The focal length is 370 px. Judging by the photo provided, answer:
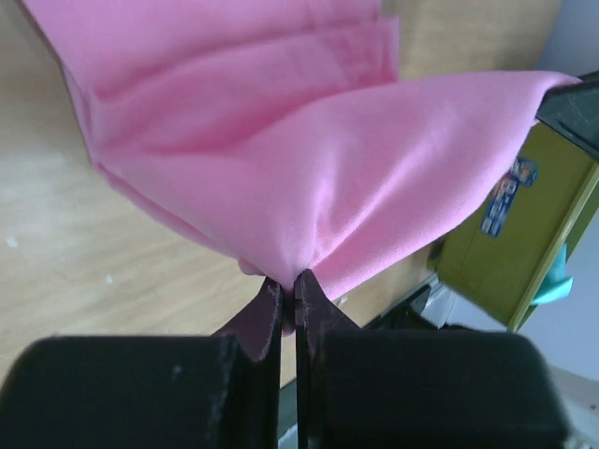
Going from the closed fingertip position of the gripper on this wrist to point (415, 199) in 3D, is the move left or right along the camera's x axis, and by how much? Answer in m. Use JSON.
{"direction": "right", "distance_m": 0.060}

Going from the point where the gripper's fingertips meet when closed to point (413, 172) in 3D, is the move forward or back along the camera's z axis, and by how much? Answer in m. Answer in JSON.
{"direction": "forward", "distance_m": 0.035}

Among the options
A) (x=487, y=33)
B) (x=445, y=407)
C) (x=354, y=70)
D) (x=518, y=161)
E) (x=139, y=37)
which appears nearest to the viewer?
(x=445, y=407)

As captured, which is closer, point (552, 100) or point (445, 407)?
point (445, 407)

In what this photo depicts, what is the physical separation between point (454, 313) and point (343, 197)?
0.867 metres

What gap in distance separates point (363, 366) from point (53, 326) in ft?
0.823

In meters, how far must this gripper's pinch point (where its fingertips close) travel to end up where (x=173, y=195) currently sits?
0.070

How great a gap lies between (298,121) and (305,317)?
0.438ft

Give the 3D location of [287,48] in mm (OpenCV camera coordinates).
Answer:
(-8, -119, 243)

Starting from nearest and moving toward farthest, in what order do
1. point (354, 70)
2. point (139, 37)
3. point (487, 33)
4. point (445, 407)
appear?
point (445, 407), point (139, 37), point (354, 70), point (487, 33)

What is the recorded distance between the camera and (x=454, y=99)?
19.6 cm

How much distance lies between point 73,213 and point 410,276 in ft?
1.752

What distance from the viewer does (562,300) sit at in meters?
0.716

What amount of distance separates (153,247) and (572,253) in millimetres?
756

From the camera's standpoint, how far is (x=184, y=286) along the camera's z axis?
11.11 inches

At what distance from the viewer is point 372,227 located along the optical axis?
173 mm

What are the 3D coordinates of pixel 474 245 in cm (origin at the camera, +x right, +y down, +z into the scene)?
(26.5, 2.9, 55.9)

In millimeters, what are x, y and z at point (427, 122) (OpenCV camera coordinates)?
(66, -54, 190)

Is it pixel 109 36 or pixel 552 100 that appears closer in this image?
pixel 109 36

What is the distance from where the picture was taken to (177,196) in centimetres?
17.2

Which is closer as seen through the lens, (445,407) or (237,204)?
(445,407)

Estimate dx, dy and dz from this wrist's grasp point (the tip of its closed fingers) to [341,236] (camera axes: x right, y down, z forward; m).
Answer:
(0.021, -0.014, 0.014)

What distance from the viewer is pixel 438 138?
0.621ft

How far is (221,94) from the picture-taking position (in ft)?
0.730

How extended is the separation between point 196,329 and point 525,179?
44.8 centimetres

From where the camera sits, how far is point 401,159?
7.13 inches

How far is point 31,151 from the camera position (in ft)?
0.576
